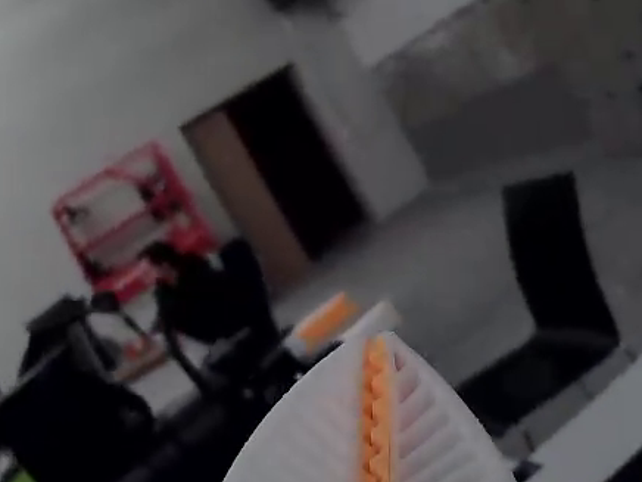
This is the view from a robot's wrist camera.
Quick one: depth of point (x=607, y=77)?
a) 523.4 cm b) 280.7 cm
a
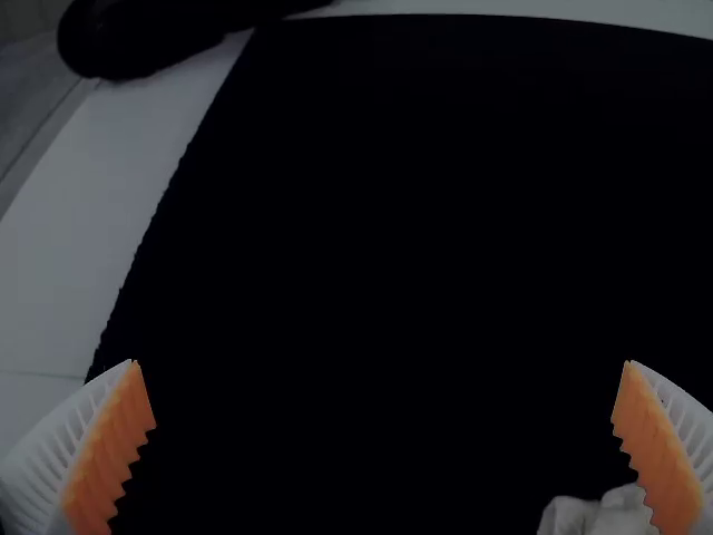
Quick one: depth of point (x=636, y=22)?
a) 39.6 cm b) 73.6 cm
b
